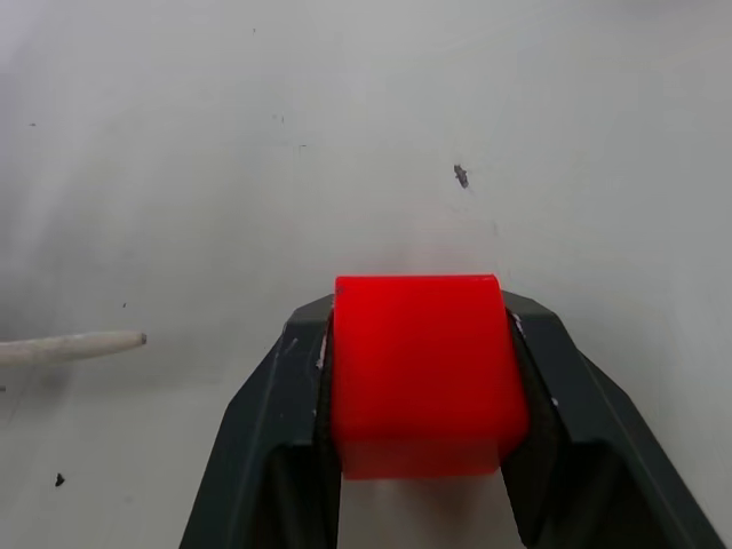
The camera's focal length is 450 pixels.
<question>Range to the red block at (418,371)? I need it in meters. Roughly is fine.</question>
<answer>0.07 m.</answer>
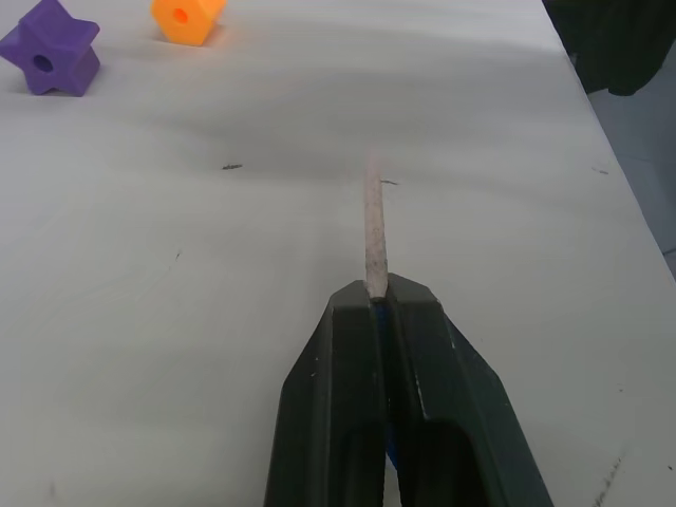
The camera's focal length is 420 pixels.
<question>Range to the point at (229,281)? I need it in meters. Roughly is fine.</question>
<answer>0.13 m.</answer>
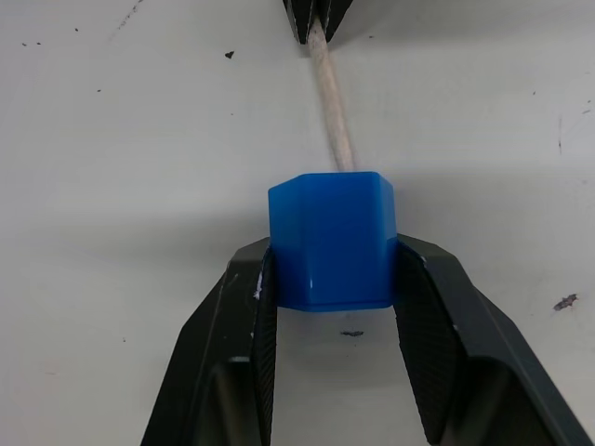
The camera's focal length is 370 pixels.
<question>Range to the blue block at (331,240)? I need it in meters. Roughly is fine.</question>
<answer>0.08 m.</answer>
